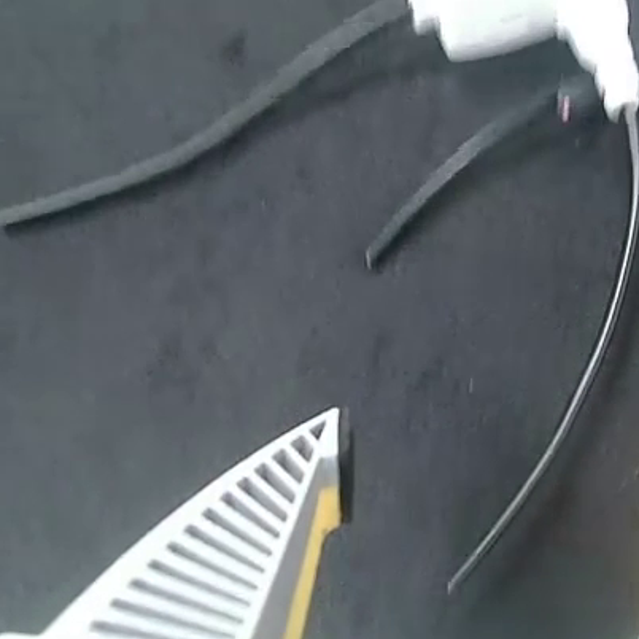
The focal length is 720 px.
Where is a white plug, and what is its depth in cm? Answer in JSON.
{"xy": [493, 0], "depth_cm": 19.7}
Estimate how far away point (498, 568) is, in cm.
17.5
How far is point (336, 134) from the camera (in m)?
0.21
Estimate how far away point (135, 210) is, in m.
0.20
